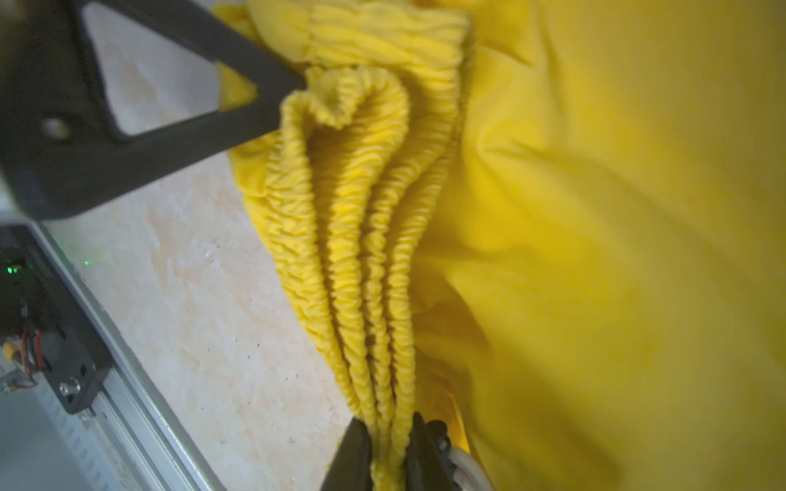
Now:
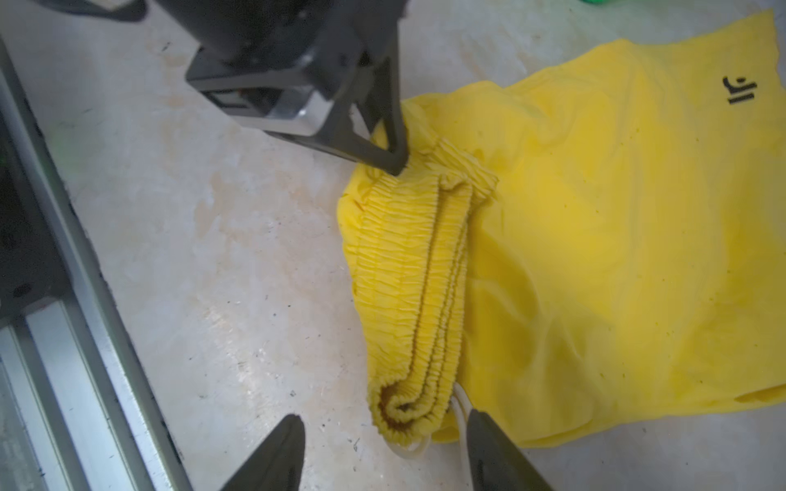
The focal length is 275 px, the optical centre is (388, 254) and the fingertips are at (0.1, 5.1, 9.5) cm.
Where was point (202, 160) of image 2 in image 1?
[135, 199]
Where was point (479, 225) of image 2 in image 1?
[472, 144]
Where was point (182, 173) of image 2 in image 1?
[128, 221]
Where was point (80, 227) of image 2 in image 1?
[97, 303]
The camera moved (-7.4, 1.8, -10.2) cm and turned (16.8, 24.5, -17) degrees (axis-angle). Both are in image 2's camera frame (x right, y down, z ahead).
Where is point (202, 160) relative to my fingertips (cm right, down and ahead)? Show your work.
Match in image 1: (135, 199)
Lens distortion: small
Corrected for the turn = (135, 199) rotated by (-16.8, -24.5, 17) degrees = (-157, 126)
Shift in x = -157 - 202 = -359 px
Pixels from centre = -157 - 388 = -545 px
Depth = (focal length * move right - pixels from centre * move ahead) / shift = (275 * (-7.4) - (-545) * (-10.2)) / (-359) = (-2035 - 5559) / (-359) = -7594 / (-359) = 21.2 cm
Right of the camera ~ -14.4 cm
Down from the camera ~ -6.8 cm
From the fingertips = (right, down, depth) - fingertips = (-14.4, -6.8, 21.2) - (0.1, 5.1, 9.5) = (-14.5, -11.9, 11.7) cm
Between the fingers? no
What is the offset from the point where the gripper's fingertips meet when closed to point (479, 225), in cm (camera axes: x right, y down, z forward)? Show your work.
Match in image 1: (472, 144)
Lens distortion: small
Corrected for the turn = (472, 144) rotated by (-16.8, -24.5, 17) degrees = (365, 242)
Shift in x = 365 - 479 = -114 px
Pixels from centre = 365 - 388 = -23 px
Depth = (focal length * move right - pixels from centre * move ahead) / shift = (275 * (-7.4) - (-23) * (-10.2)) / (-114) = (-2035 - 234.6) / (-114) = -2269.6 / (-114) = 19.9 cm
Right of the camera = (x - centre x) * depth / focal length = (479 - 388) * 19.9 / 275 = 6.6 cm
Down from the camera = (y - centre y) * depth / focal length = (225 - 254) * 19.9 / 275 = -2.1 cm
From the fingertips = (right, down, depth) - fingertips = (6.6, -2.1, 19.9) - (0.1, 5.1, 9.5) = (6.5, -7.2, 10.4) cm
Between the fingers? no
